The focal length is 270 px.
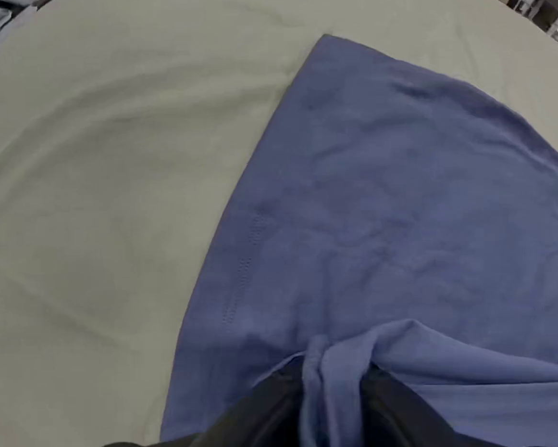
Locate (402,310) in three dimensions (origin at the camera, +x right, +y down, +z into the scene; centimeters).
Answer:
(6.0, 4.3, 12.0)

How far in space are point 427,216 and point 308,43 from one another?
170mm

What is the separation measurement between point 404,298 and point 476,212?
0.225 feet

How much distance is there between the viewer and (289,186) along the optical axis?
0.132 m

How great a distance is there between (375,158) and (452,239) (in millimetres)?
62

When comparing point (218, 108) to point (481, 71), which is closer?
point (218, 108)

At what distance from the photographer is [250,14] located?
0.719 ft

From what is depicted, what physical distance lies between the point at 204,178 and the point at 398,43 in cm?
22.4

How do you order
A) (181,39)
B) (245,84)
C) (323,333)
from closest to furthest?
1. (323,333)
2. (245,84)
3. (181,39)

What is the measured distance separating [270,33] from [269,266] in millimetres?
197

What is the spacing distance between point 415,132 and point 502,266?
9.9 centimetres

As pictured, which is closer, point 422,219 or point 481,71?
point 422,219

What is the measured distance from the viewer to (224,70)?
177mm

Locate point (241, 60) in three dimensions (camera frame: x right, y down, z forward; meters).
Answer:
(-0.032, -0.120, 0.182)

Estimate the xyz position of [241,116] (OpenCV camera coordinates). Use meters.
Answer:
(-0.024, -0.064, 0.157)

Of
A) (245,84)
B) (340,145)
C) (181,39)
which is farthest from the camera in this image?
(181,39)

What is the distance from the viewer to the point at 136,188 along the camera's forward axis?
0.136 metres

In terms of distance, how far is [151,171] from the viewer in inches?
5.51

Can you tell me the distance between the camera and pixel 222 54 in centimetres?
18.6

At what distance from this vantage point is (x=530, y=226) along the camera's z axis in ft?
0.422

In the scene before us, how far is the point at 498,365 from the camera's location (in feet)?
0.352

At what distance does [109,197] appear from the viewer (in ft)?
0.437
